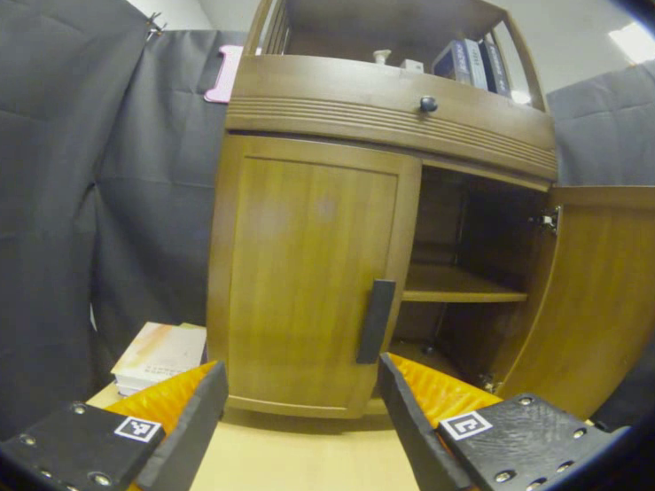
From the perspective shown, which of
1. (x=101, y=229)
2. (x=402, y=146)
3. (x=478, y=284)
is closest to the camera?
(x=402, y=146)

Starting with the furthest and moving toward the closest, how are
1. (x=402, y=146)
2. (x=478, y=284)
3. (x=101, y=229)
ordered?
(x=101, y=229) → (x=478, y=284) → (x=402, y=146)

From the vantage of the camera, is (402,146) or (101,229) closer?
(402,146)

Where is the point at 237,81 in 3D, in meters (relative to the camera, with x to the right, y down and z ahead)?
(-0.132, -0.284, 0.347)

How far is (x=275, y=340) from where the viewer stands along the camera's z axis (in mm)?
416

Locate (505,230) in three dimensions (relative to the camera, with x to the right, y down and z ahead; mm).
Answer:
(401, -30, 546)

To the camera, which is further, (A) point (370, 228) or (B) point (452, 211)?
(B) point (452, 211)

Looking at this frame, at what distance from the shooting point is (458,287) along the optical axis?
0.476 meters

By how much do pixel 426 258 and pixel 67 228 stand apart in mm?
1080

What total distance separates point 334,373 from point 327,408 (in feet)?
0.341

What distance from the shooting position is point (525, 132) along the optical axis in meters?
0.370

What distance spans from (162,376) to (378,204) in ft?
1.757

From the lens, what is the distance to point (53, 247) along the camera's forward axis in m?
0.531

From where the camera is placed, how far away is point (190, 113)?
2.744 feet

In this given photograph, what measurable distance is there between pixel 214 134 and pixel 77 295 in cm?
79.5

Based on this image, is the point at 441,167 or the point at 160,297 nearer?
the point at 441,167

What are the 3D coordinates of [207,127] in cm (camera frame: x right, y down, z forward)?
(-42.0, -47.9, 86.4)

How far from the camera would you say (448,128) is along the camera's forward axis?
36.8 cm

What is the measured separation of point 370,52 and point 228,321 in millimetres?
911

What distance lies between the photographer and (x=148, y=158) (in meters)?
0.795

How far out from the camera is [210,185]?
0.882 metres

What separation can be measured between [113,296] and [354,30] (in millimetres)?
1314

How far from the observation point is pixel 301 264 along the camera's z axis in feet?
1.291
